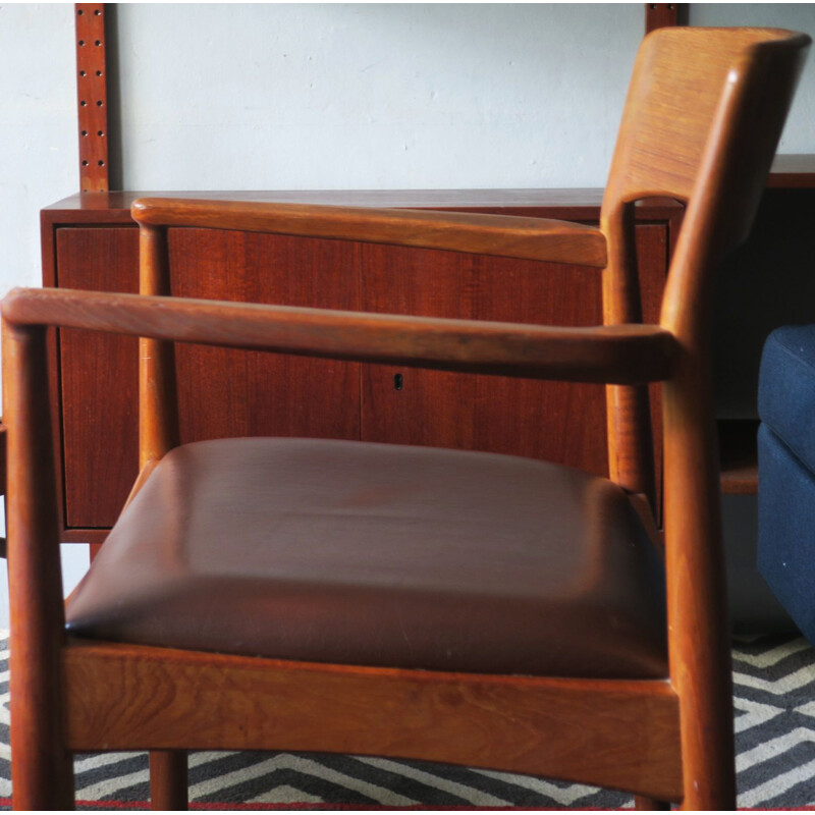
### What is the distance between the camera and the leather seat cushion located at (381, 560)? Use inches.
The leather seat cushion located at (381, 560) sits about 48.6 in away.

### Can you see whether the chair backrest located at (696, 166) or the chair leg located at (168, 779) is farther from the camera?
The chair leg is more distant.

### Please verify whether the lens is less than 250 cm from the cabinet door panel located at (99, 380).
Yep

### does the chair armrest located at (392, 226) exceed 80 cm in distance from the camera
Yep

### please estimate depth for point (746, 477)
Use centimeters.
It's roughly 208.6 cm from the lens.

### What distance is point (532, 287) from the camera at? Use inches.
Around 77.1 in.

